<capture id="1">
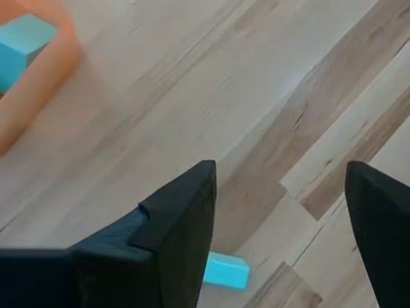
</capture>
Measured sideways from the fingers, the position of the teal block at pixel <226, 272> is 2.8 centimeters left.
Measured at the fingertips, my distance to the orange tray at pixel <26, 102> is 20.4 centimeters.
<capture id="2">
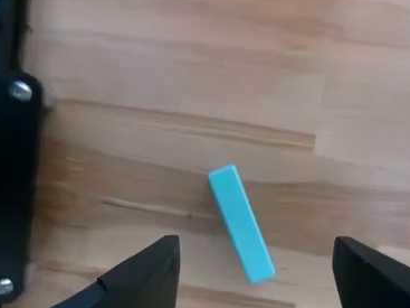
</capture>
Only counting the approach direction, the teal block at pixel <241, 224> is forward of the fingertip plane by 7.1 centimeters.
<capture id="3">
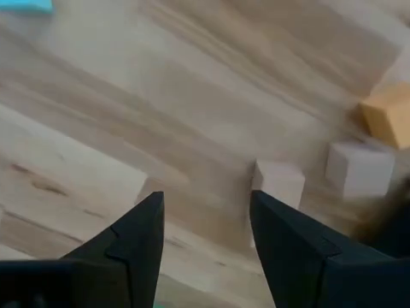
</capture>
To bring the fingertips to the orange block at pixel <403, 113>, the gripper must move 12.7 centimeters right, 2.0 centimeters up and 7.5 centimeters forward.
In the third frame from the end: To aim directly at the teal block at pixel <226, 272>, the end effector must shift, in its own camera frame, down.
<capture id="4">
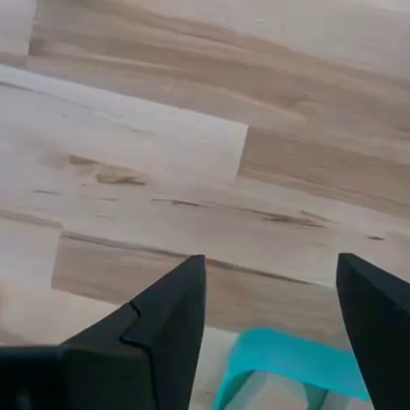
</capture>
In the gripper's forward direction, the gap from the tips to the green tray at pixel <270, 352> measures 7.0 centimeters.
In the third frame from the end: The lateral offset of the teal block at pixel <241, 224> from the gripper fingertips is 0.4 centimeters left.
